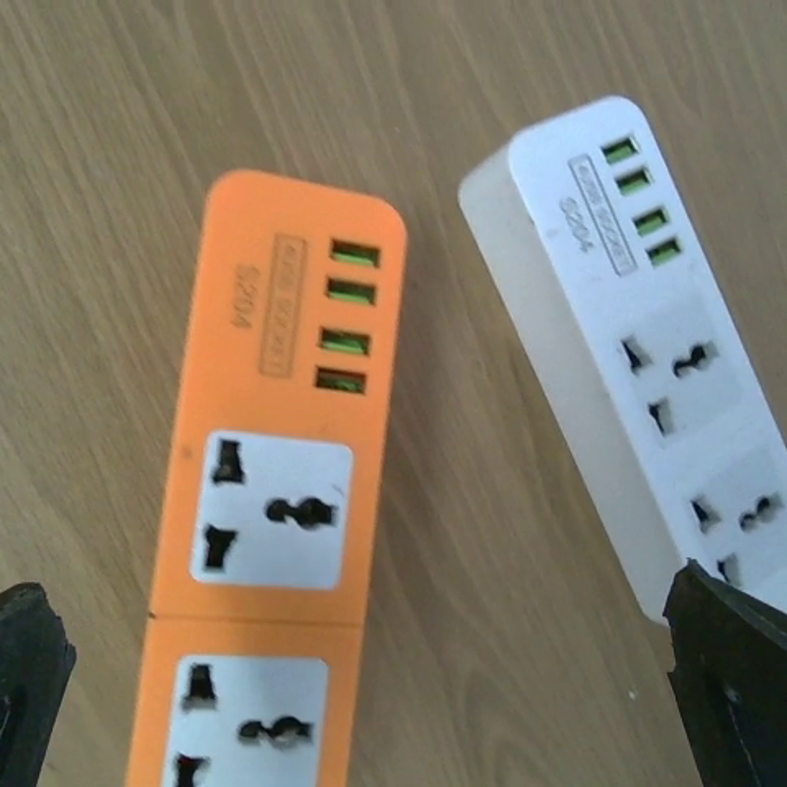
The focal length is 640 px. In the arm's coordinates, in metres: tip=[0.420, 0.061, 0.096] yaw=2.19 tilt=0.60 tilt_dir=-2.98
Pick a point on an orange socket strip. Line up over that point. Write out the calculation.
Orange socket strip: at (271, 499)
Where the gripper would land: (299, 558)
Gap right in the image ≈ -0.007 m
Gap up in the image ≈ 0.013 m
Image right, in the arm's axes = (cos(yaw), sin(yaw)) = (cos(2.19), sin(2.19)) = (-0.580, 0.814)
Image up, in the arm's axes = (-sin(yaw), cos(yaw)) = (-0.814, -0.580)
Move = gap right * image right + gap up * image up = -0.007 * (-0.580, 0.814) + 0.013 * (-0.814, -0.580) = (-0.007, -0.013) m
Goal = tip + move = (0.420, 0.061) + (-0.007, -0.013) = (0.413, 0.048) m
Length of the move = sqrt((-0.007)^2 + (-0.013)^2) = 0.015 m
Lined up to begin with (within 0.02 m)? 0.015 < 0.02, so yes
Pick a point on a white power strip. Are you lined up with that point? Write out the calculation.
White power strip: at (584, 233)
Where the gripper would land: (299, 558)
Gap right in the image ≈ 0.078 m
Gap up in the image ≈ 0.082 m
Image right, in the arm's axes = (cos(yaw), sin(yaw)) = (cos(2.19), sin(2.19)) = (-0.580, 0.814)
Image up, in the arm's axes = (-sin(yaw), cos(yaw)) = (-0.814, -0.580)
Move = gap right * image right + gap up * image up = 0.078 * (-0.580, 0.814) + 0.082 * (-0.814, -0.580) = (-0.112, 0.016) m
Goal = tip + move = (0.420, 0.061) + (-0.112, 0.016) = (0.308, 0.077) m
Length of the move = sqrt((-0.112)^2 + 0.016^2) = 0.113 m
Lined up (within 0.02 m)? 0.113 >= 0.02, so no
